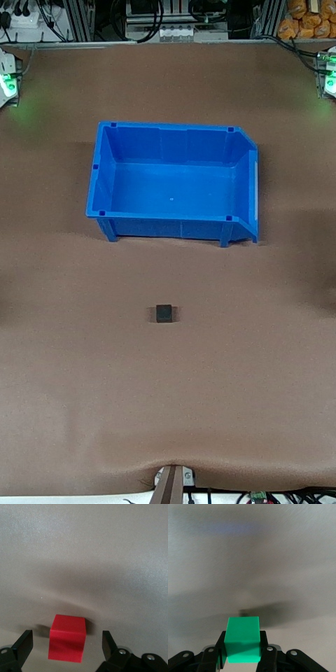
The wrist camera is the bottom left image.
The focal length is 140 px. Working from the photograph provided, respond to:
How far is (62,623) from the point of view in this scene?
0.136 m

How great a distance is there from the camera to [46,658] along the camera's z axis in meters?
0.168

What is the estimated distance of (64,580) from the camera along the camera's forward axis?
0.485 feet

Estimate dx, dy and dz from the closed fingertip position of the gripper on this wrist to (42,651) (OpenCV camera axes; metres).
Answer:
(-0.032, 0.016, 0.003)

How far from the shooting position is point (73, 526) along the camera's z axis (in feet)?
0.450

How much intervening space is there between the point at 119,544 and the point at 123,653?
10.3cm

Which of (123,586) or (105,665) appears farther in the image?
(123,586)

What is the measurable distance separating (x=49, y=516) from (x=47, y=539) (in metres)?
0.022

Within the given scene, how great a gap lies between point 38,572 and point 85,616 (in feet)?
0.235

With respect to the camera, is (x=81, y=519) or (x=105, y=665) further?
(x=81, y=519)

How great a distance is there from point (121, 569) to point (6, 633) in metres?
0.154

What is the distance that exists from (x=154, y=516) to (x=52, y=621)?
15.4 cm

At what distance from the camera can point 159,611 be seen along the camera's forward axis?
15.9 centimetres

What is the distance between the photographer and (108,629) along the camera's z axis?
16.2 centimetres

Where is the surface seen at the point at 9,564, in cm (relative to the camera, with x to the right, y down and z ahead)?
(-8.1, -2.5, 14.2)

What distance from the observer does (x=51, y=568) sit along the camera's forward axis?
14.5cm

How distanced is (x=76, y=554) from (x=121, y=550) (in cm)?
4.7

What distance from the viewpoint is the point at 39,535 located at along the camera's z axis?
0.450ft

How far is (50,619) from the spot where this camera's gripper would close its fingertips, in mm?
33

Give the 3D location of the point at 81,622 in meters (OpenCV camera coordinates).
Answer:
(-0.003, 0.037, 0.145)

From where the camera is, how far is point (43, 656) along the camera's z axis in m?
0.167

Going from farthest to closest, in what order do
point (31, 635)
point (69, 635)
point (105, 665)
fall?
point (31, 635), point (69, 635), point (105, 665)

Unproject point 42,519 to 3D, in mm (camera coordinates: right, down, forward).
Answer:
(-41, -69, 134)

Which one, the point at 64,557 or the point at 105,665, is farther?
the point at 64,557

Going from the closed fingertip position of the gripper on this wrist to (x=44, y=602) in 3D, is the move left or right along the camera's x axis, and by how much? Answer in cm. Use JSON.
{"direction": "left", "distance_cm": 2.5}

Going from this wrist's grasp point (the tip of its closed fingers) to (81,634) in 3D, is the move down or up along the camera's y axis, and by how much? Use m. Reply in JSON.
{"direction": "up", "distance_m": 0.022}

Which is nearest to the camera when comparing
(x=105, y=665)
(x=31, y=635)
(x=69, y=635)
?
(x=105, y=665)
